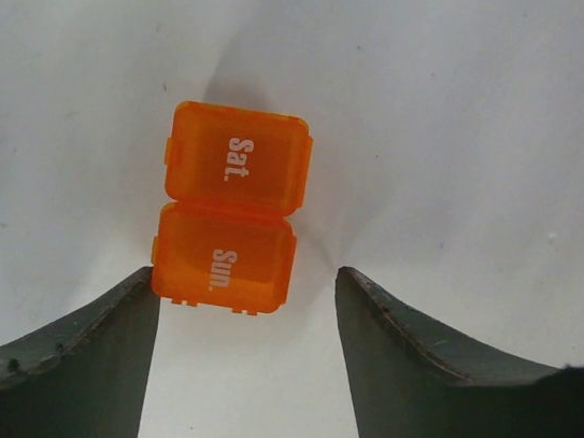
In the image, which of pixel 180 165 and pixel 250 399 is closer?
pixel 180 165

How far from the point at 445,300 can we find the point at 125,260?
109 mm

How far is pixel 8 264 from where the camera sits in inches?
5.88

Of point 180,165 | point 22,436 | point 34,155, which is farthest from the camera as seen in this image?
point 34,155

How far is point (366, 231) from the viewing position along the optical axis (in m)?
0.157

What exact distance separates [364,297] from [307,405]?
0.204 feet

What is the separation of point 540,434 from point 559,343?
0.421 feet

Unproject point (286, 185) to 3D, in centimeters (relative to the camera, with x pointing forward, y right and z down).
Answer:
(12.9, -0.2, -0.9)

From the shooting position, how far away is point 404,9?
15.2 cm

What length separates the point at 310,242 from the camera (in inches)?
6.14

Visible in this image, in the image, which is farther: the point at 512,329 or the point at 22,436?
the point at 512,329

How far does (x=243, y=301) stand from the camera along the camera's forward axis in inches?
5.17

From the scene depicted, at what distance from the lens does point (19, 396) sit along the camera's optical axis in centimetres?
5.7

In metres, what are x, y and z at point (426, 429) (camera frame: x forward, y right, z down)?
(0.079, 0.022, 0.035)

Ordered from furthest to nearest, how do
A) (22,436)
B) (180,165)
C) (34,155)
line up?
(34,155), (180,165), (22,436)

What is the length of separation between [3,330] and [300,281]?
10.5 centimetres

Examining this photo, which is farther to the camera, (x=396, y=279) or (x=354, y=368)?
(x=396, y=279)

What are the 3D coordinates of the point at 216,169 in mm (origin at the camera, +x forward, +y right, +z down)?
(127, -21, -14)

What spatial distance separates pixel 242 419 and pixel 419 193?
98 mm

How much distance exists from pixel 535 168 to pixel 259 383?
0.117 meters

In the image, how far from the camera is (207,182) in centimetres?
12.7

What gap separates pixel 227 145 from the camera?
126mm

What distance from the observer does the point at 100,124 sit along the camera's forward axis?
14.8cm
